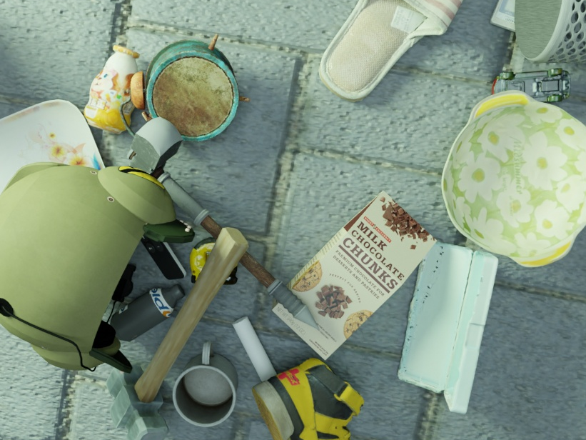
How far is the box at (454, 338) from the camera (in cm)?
83.2
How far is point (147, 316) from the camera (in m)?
0.876
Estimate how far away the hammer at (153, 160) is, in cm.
82.1
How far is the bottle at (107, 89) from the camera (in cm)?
85.8
